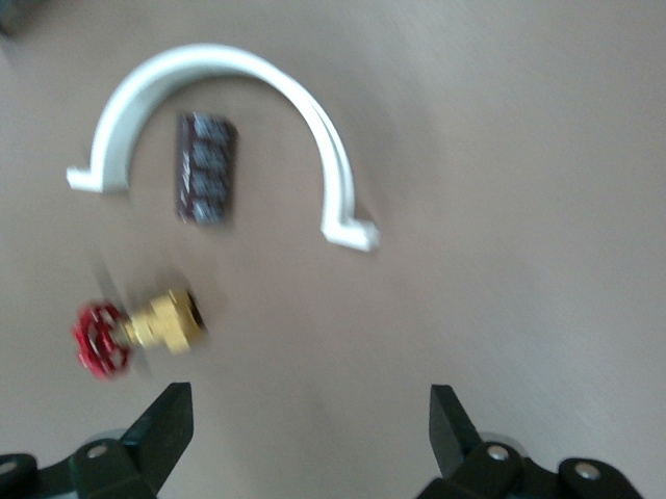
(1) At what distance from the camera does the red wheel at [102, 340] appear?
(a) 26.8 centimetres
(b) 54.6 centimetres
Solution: a
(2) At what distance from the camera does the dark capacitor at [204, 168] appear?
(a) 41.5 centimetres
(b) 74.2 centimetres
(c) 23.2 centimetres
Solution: c
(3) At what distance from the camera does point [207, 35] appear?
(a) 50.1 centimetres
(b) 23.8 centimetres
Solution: b
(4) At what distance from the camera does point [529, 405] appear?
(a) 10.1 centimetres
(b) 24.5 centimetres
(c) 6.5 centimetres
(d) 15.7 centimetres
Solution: b
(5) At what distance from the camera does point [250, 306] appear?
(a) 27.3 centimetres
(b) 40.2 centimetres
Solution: a
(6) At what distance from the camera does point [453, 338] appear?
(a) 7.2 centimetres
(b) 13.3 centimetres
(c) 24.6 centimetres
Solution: c
